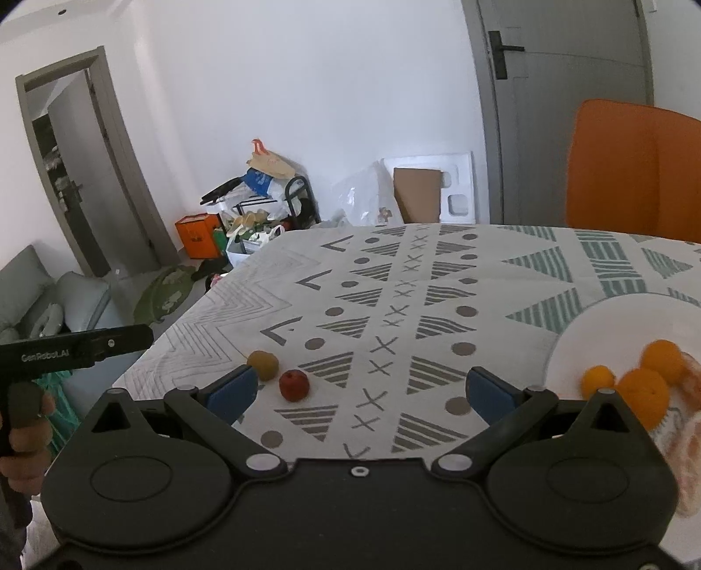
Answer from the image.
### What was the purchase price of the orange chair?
The price of the chair cannot be determined from the photo.

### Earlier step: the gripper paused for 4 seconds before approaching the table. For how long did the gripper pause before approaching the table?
4 seconds

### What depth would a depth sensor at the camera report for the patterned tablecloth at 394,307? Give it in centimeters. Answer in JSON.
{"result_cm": 30.8}

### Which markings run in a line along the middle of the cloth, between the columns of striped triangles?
Small X-shaped crosses

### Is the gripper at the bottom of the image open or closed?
The gripper is open.

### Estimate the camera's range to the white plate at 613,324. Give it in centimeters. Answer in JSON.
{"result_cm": 19.0}

